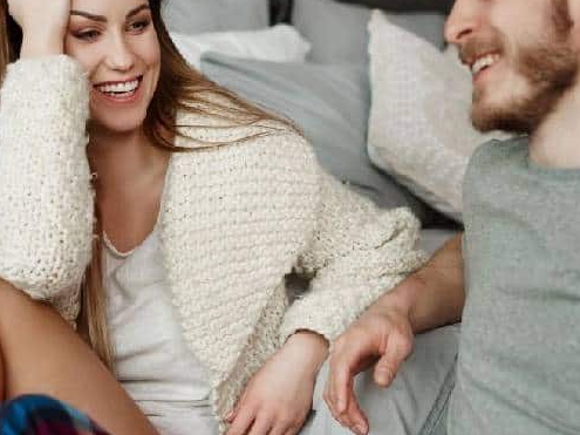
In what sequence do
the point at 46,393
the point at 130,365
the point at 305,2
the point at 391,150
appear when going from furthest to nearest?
1. the point at 305,2
2. the point at 391,150
3. the point at 130,365
4. the point at 46,393

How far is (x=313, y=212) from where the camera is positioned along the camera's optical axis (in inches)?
53.6

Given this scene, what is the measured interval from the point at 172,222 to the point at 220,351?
176 millimetres

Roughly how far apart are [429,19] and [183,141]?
1.46 m

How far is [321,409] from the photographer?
1.20 m

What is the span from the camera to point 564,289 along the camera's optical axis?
887 mm

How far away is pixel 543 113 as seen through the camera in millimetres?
947

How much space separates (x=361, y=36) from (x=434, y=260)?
4.39 ft

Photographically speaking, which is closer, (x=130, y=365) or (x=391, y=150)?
(x=130, y=365)

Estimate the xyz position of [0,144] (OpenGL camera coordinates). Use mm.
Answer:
(-334, 84, -1181)

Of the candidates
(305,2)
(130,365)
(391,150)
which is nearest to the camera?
(130,365)

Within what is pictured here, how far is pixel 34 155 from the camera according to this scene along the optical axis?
116 centimetres

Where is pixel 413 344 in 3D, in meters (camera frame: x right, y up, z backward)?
(0.14, -0.15, -1.19)

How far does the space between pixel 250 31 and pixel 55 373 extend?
1.40m

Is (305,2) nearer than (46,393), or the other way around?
(46,393)

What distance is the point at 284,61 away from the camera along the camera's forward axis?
7.20 ft

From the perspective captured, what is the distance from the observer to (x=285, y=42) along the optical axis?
236cm

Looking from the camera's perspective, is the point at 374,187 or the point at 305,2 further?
the point at 305,2

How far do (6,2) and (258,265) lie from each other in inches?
19.3

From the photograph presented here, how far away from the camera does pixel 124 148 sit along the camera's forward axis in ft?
4.61

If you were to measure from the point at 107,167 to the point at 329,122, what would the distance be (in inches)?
29.2

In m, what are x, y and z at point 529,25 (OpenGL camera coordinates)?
(0.22, 0.18, -0.93)

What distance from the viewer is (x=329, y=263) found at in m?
1.39
